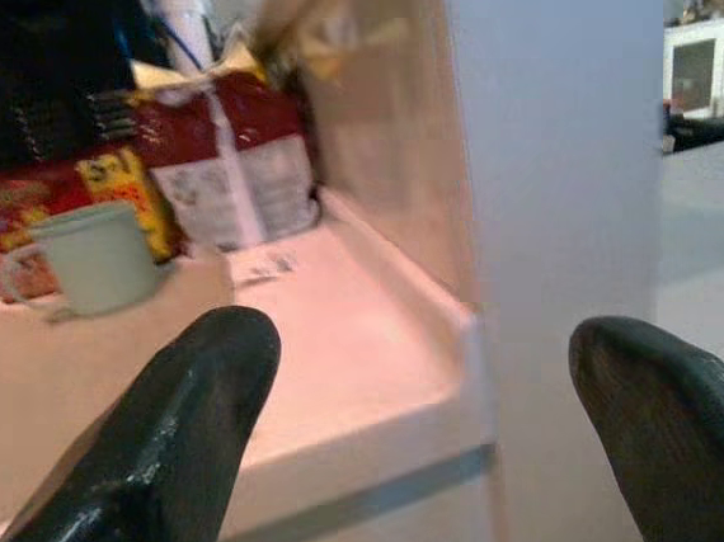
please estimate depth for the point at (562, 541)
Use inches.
11.3in

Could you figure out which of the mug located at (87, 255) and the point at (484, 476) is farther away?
the mug located at (87, 255)

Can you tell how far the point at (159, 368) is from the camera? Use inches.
2.9in

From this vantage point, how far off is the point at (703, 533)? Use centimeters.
6.3cm

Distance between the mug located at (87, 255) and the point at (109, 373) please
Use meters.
0.126m

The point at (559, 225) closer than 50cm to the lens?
yep

